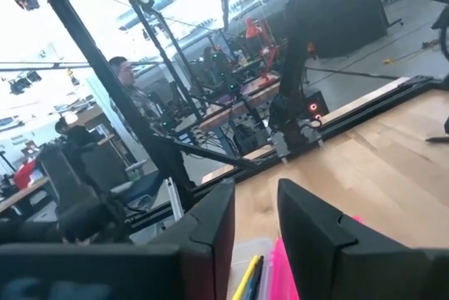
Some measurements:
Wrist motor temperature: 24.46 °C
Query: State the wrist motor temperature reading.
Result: The wrist motor temperature is 24.46 °C.
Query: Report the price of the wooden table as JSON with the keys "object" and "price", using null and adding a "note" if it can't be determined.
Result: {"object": "wooden table", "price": null, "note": "The price can't be told from the photo."}
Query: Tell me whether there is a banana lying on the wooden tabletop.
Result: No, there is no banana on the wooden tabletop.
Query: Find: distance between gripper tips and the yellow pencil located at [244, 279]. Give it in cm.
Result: 35.4 centimeters
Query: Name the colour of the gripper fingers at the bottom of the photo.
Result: The gripper fingers are black.
